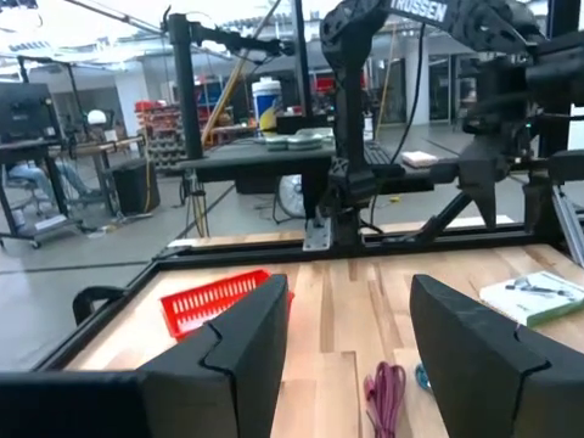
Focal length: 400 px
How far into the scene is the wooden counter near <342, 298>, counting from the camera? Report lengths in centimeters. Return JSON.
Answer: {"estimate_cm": 58.0}
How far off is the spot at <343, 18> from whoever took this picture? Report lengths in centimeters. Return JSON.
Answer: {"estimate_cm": 58.5}
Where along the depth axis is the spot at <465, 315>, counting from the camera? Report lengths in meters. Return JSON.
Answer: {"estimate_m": 0.077}
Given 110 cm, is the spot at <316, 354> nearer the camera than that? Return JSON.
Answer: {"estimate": true}
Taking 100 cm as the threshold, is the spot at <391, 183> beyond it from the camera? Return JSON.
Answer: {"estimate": false}
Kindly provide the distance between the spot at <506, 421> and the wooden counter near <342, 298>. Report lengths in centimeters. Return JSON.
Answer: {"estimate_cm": 52.8}
